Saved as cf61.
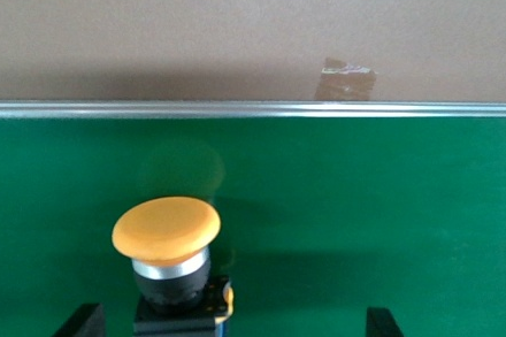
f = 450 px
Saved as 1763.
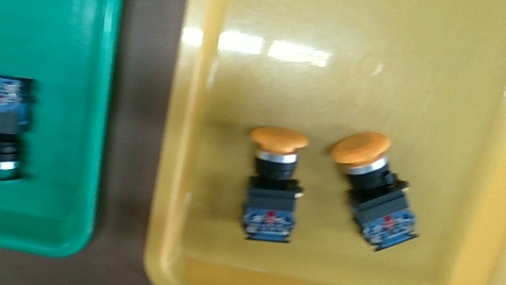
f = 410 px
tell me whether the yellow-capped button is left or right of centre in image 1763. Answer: Right
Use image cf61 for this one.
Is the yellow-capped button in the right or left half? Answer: Left
